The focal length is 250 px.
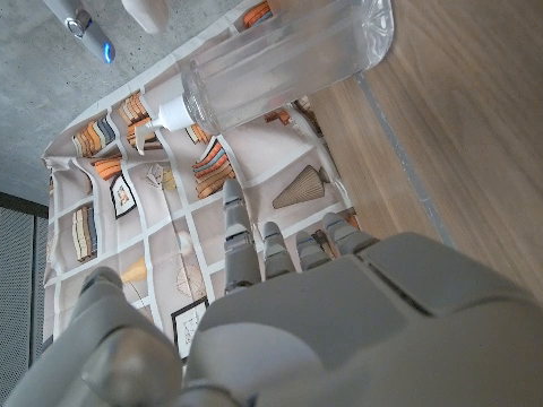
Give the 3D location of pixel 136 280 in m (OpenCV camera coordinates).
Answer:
(-0.342, 0.180, 0.591)

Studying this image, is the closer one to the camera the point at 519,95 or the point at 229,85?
the point at 519,95

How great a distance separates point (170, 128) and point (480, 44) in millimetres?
251

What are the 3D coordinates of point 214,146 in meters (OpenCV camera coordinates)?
(-0.162, -0.146, 0.689)

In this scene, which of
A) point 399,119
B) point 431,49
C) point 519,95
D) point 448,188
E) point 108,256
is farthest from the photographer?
point 108,256

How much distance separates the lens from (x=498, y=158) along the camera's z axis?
7.06 inches

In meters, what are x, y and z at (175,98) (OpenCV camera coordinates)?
(-0.103, -0.103, 0.261)

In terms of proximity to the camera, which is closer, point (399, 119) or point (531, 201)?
point (531, 201)

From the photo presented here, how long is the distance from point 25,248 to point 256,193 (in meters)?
1.464

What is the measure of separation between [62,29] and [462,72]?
1036 mm

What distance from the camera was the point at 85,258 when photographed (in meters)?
0.661

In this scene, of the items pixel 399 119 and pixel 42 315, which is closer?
pixel 399 119

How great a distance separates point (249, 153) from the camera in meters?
0.651

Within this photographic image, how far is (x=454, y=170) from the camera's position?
22.2 cm

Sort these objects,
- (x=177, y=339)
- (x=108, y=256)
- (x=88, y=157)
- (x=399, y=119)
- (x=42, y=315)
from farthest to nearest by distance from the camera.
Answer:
(x=42, y=315), (x=88, y=157), (x=108, y=256), (x=177, y=339), (x=399, y=119)

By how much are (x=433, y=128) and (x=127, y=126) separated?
86.1 centimetres

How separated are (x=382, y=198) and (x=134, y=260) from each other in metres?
0.582

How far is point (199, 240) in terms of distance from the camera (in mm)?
589

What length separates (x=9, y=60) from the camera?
72.4 cm

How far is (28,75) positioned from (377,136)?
112.3cm

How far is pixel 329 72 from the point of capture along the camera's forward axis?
23.8 cm

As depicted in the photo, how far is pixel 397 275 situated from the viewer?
6.8cm

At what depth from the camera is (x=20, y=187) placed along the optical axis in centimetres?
120.3
